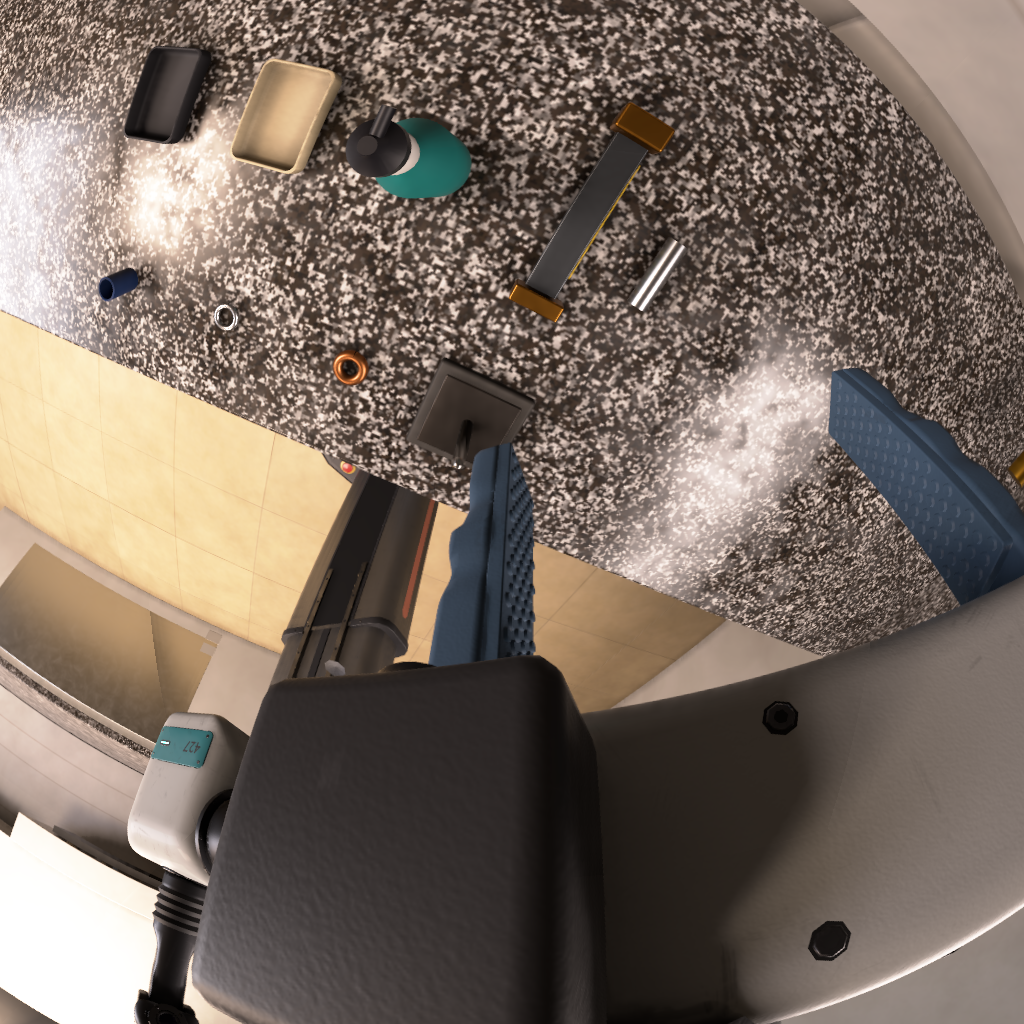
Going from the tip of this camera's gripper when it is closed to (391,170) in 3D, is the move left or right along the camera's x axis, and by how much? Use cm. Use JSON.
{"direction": "left", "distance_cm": 6.3}

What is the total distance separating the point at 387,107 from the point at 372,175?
38 mm

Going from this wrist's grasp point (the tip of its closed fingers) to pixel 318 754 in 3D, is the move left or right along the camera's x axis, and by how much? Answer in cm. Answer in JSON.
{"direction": "left", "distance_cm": 2.0}

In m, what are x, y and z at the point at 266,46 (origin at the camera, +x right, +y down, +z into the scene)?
(-0.216, -0.410, 0.221)

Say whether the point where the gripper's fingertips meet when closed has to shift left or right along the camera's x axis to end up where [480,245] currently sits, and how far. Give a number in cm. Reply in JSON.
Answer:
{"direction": "left", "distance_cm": 3.1}

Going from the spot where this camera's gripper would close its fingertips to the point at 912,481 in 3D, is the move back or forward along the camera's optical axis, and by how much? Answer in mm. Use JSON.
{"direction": "back", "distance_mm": 56}

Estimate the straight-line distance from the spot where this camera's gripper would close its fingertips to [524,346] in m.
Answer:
0.315

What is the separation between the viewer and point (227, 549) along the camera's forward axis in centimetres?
189.3

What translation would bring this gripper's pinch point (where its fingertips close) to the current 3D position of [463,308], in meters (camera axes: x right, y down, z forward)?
(-0.048, -0.172, 0.258)

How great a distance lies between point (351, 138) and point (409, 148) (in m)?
0.030

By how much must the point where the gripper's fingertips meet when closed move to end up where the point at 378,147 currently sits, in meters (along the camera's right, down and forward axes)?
(-0.065, -0.156, 0.027)

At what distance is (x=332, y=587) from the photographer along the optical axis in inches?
33.53

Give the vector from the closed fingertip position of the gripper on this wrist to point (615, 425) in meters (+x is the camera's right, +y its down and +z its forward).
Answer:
(0.102, -0.077, 0.329)

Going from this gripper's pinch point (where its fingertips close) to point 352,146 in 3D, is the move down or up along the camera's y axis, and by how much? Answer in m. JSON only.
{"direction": "up", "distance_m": 0.166}

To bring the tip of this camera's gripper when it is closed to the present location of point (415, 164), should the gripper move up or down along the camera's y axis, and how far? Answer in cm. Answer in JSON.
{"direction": "up", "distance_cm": 19.2}

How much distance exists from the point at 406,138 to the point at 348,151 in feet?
0.098

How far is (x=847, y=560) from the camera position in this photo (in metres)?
0.581

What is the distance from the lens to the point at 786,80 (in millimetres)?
230

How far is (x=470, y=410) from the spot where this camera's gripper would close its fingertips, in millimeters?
321

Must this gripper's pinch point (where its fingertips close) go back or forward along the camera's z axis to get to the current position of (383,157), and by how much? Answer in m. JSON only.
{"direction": "forward", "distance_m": 0.036}
